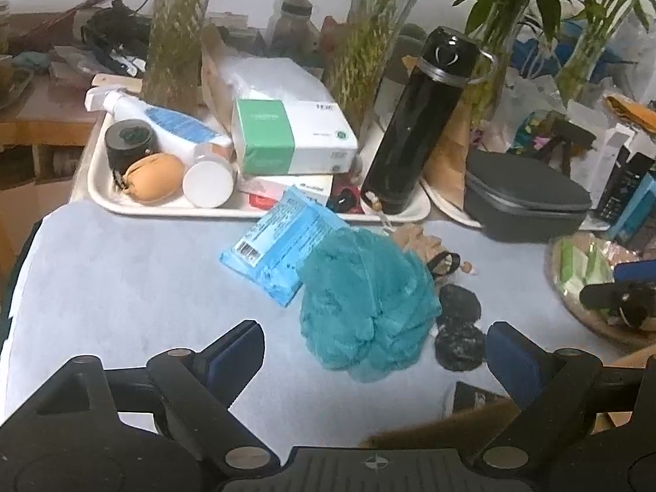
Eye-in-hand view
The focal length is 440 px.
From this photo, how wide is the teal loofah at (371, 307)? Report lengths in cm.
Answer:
~11.6 cm.
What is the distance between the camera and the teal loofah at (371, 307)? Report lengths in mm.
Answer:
~333 mm.
